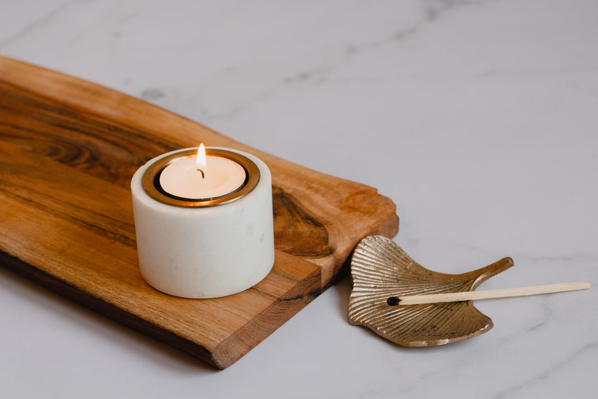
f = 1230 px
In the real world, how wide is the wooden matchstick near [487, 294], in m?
Just about 0.003 m.

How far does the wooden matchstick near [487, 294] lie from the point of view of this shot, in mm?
Estimated at 526 mm.

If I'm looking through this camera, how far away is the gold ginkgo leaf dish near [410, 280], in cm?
Depth: 54.1 cm.

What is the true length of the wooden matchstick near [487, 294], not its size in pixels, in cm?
I'd put the wooden matchstick near [487, 294] at 8.7 cm.

